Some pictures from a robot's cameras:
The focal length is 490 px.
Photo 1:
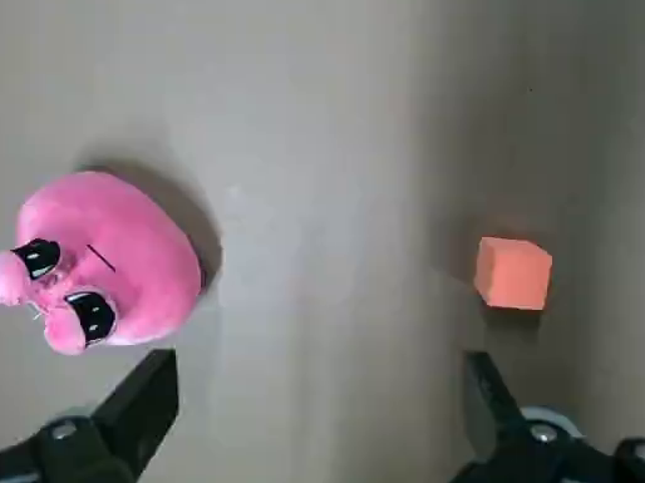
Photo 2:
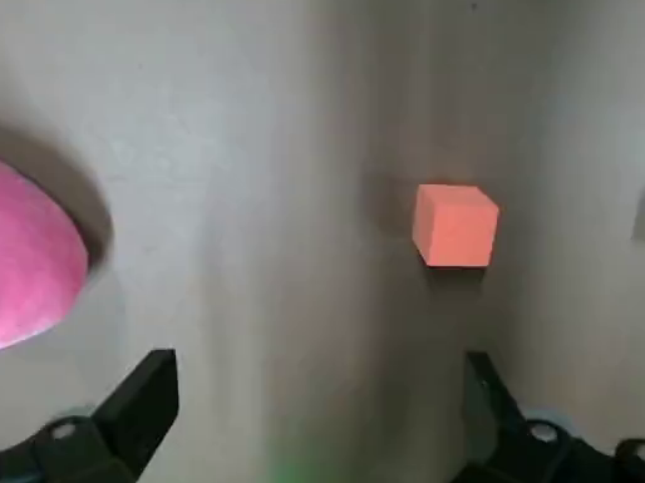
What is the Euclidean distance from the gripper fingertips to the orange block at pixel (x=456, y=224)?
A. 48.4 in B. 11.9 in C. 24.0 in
B
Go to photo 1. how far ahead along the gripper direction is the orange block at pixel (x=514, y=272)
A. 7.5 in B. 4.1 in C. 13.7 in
C
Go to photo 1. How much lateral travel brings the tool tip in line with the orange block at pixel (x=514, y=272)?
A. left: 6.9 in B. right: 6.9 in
B
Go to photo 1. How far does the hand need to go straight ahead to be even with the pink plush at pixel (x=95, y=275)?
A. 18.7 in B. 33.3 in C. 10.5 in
C
